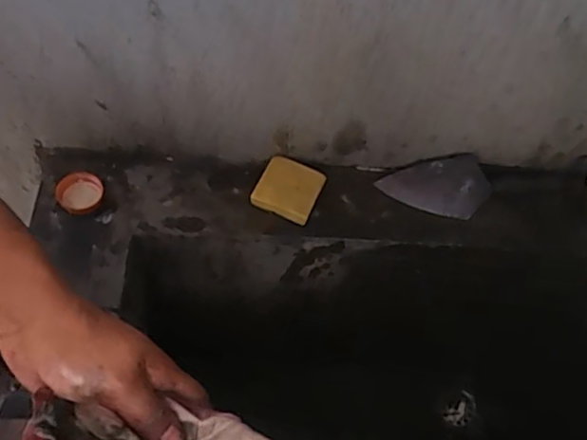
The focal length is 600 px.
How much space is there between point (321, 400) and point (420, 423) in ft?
0.654

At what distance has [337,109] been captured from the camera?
72.6cm

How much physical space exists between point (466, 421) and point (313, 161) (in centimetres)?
62.8

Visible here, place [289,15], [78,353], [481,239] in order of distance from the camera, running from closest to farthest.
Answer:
[78,353]
[289,15]
[481,239]

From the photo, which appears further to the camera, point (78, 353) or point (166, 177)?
point (166, 177)

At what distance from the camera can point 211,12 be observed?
1.968 ft

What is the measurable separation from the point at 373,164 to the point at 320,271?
0.163 m

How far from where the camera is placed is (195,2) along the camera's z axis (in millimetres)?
592

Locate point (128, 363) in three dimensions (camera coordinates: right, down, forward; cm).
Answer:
(-9.9, 8.6, 36.2)

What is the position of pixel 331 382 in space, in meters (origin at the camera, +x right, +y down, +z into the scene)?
(0.076, 0.329, 1.217)

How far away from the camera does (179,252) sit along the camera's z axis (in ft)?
2.521

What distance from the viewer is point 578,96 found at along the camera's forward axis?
2.233 ft

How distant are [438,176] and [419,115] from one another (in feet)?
0.279

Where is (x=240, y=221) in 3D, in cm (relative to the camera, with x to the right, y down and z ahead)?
(-6.7, 0.2, 76.2)

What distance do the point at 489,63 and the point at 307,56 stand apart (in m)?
0.197

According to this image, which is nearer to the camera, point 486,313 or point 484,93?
point 484,93

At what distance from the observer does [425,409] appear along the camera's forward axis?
116.9 cm

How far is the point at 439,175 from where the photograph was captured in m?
0.764

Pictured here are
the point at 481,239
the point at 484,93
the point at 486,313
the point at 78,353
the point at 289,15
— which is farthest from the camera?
the point at 486,313

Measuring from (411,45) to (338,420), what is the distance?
2.716 feet

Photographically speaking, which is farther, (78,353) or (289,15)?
(289,15)

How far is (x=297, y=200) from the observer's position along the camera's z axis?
749 millimetres

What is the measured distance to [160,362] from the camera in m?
0.390
